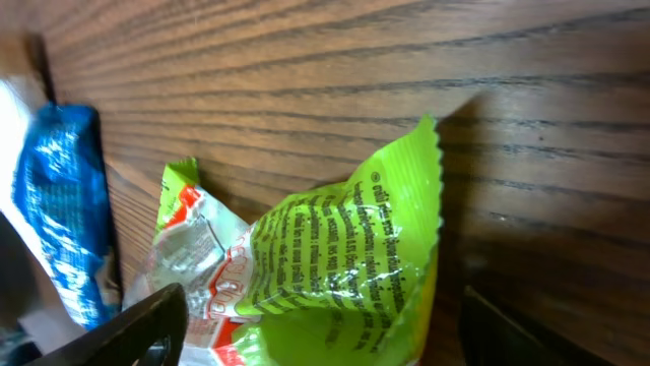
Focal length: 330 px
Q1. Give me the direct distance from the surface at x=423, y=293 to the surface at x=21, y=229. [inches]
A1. 13.0

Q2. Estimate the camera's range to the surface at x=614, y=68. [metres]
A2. 0.067

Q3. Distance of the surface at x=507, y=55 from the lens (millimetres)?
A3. 77

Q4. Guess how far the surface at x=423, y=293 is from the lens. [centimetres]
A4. 7.4

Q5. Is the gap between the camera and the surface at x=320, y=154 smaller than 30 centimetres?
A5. yes

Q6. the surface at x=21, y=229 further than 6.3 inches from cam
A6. yes

